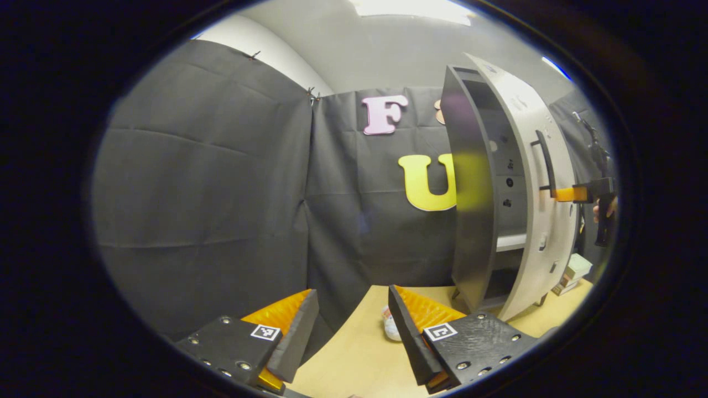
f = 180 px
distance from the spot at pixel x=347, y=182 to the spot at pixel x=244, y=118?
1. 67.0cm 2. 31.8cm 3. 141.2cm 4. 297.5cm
1.
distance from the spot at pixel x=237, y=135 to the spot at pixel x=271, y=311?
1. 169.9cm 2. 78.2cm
2.
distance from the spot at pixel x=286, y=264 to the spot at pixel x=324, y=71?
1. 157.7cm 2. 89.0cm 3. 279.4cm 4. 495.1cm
3.
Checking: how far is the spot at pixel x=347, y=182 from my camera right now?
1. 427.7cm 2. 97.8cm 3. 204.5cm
2.
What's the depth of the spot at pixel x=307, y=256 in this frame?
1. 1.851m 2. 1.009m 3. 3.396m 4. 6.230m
2.
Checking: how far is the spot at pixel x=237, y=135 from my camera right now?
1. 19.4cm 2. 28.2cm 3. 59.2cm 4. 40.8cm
3.
